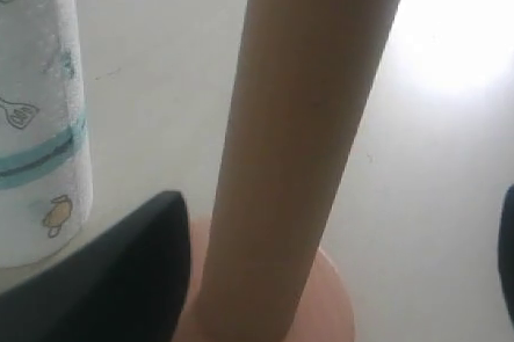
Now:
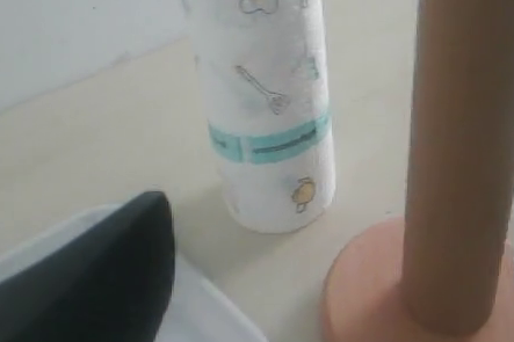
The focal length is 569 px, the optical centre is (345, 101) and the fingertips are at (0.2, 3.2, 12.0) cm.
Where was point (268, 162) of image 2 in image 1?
[8, 188]
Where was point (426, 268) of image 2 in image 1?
[235, 293]
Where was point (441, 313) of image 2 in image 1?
[250, 332]
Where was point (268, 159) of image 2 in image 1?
[8, 184]
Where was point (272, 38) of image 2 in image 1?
[11, 34]
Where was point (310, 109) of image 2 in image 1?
[65, 115]
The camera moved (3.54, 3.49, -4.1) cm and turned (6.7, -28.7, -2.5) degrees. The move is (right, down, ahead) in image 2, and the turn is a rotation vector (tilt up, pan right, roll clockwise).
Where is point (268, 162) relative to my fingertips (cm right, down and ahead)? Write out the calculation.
Same point in image 1: (8, 188)
Lens distortion: small
Corrected for the turn = (8, 188) rotated by (-6.7, 28.7, 2.5) degrees = (318, 234)
Disparity in y = 234 - 162 = 72 px
Pixels from centre = 234 - 101 = 133 px
Depth = (focal length * move down - pixels from centre * move ahead) / disparity = (569 * 3.49 - 133 * (-4.1)) / 72 = (1985.81 - (-545.3)) / 72 = 2531.11 / 72 = 35.2 cm
Right of the camera = (x - centre x) * depth / focal length = (268 - 345) * 35.2 / 569 = -4.8 cm
Down from the camera = (y - centre y) * depth / focal length = (162 - 101) * 35.2 / 569 = 3.8 cm
From the fingertips = (right, down, depth) - fingertips = (-4.8, 3.8, 35.2) - (0.2, 3.2, 12.0) = (-5.0, 0.6, 23.2) cm
Between the fingers? no
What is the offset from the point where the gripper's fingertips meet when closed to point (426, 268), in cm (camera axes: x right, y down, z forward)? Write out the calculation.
Same point in image 1: (235, 293)
Lens distortion: small
Corrected for the turn = (235, 293) rotated by (-6.7, 28.7, 2.5) degrees = (518, 379)
Disparity in y = 379 - 268 = 111 px
Pixels from centre = 379 - 101 = 278 px
Depth = (focal length * move down - pixels from centre * move ahead) / disparity = (569 * 3.49 - 278 * (-4.1)) / 111 = (1985.81 - (-1139.8)) / 111 = 3125.61 / 111 = 28.2 cm
Right of the camera = (x - centre x) * depth / focal length = (426 - 345) * 28.2 / 569 = 4.0 cm
Down from the camera = (y - centre y) * depth / focal length = (268 - 101) * 28.2 / 569 = 8.3 cm
From the fingertips = (right, down, depth) - fingertips = (4.0, 8.3, 28.2) - (0.2, 3.2, 12.0) = (3.8, 5.1, 16.2) cm
Between the fingers? no
